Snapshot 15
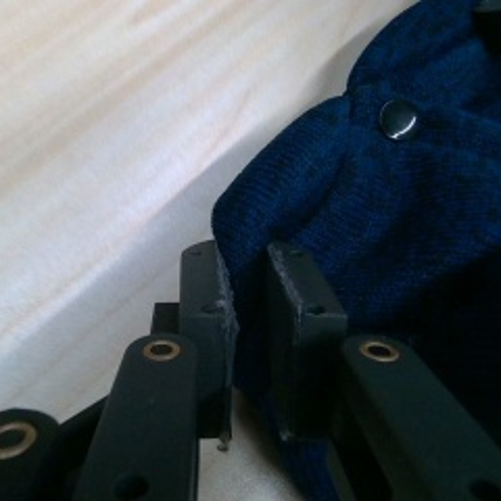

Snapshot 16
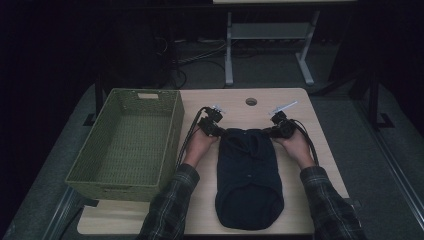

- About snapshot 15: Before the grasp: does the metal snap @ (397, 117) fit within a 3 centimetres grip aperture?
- yes
